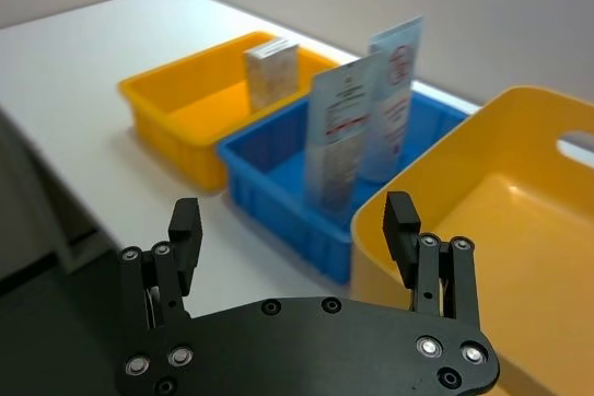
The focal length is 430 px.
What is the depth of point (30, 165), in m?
0.99
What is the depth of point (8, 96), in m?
0.66
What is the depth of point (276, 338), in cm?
11.3
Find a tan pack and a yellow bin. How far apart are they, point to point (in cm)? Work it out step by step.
Tan pack: pixel (272, 68), depth ≈ 51.2 cm
Yellow bin: pixel (181, 108), depth ≈ 62.0 cm
Difference across the image ≈ 13.8 cm
Depth difference = 62.0 − 51.2 = 10.8 cm
Straight-line distance = √(difference across the image² + depth difference²) = √(13.8² + 10.8²) = 17.5 cm
